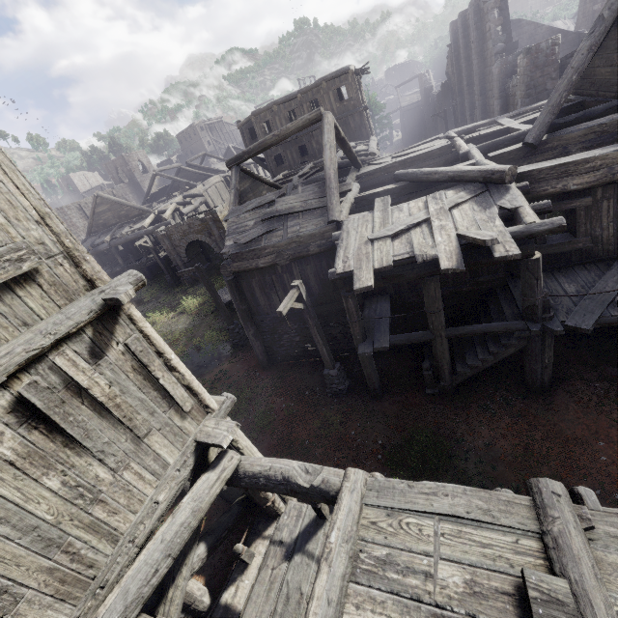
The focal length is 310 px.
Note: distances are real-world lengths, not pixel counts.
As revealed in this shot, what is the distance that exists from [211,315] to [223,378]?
22.8ft

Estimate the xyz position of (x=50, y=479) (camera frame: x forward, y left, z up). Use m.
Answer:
(3.52, 2.94, -1.94)

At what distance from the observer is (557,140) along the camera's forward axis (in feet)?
31.3

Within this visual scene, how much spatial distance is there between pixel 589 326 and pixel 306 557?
808 cm

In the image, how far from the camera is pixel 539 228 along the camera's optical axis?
6672mm

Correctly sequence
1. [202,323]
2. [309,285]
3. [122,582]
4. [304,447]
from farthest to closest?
[202,323], [309,285], [304,447], [122,582]

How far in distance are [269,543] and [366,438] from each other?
4.28 meters

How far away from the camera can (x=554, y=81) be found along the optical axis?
1464cm

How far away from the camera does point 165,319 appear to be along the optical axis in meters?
22.5

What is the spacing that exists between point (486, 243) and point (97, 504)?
25.0ft

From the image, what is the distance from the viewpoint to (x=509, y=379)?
970cm

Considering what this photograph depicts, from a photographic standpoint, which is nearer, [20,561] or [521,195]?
[20,561]

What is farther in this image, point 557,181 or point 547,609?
point 557,181

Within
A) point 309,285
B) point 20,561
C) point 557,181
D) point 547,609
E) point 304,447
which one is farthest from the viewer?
point 309,285

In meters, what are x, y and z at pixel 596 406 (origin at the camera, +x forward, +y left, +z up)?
(8.19, -7.61, -2.57)

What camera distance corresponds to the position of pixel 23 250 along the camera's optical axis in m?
3.50

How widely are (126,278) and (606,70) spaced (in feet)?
52.5

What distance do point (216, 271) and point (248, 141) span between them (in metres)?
13.4

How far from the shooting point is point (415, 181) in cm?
1077

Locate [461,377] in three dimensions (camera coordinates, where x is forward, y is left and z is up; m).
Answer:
(9.48, -4.67, -2.09)

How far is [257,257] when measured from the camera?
11.5 metres

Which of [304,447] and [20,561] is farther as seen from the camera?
[304,447]

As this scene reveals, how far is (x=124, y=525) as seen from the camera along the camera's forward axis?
13.6 ft
